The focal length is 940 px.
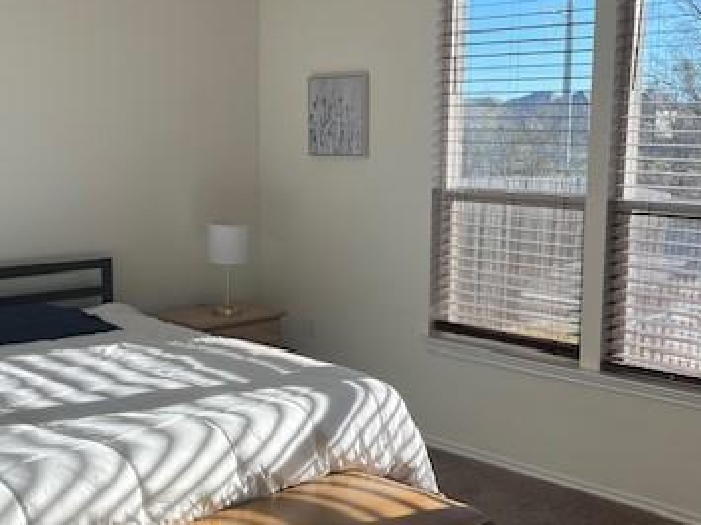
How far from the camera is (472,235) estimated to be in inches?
166

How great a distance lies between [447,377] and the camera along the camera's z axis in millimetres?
4326

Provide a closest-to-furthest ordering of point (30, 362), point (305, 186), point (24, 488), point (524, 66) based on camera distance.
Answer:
point (24, 488) < point (30, 362) < point (524, 66) < point (305, 186)

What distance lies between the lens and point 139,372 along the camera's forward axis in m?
3.21

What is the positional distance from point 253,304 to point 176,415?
229cm

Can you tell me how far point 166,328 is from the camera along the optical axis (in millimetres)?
3900

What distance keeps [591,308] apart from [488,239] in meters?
0.62

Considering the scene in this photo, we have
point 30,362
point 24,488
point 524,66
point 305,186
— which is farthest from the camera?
point 305,186

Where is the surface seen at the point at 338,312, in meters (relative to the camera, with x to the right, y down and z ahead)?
(-0.06, 0.26, 4.77)

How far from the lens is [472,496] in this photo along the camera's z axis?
3782 millimetres

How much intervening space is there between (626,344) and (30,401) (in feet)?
7.36

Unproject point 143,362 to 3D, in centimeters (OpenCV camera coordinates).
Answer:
(-73, 35, 334)

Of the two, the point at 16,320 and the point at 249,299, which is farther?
the point at 249,299

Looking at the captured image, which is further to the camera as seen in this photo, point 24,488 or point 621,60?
point 621,60

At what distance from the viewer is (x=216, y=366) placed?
327 cm

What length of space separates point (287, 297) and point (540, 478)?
5.66ft

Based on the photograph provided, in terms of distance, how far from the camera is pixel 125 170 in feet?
14.9

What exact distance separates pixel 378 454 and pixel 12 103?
2317 mm

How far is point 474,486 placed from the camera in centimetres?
389

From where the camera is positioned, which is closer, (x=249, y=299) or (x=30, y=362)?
(x=30, y=362)

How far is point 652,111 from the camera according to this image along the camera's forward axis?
3542 mm

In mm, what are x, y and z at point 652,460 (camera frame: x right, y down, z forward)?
(1192, 783, 3616)

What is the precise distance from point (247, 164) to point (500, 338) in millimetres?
1724
